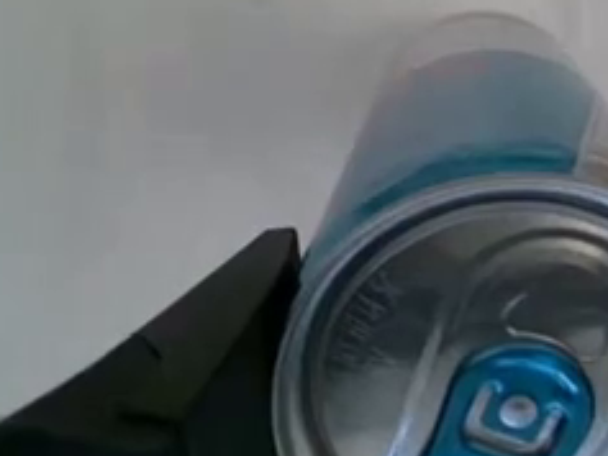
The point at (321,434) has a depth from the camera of 3 inches.
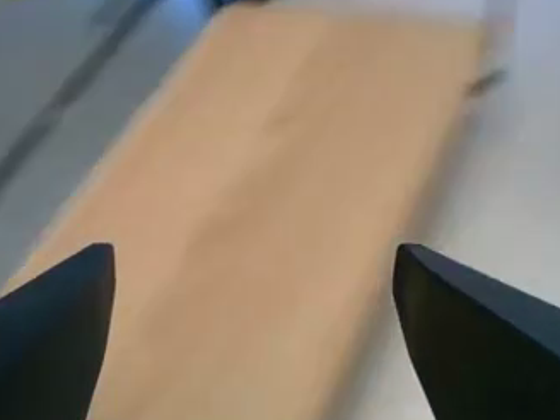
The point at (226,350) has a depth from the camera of 10 inches.
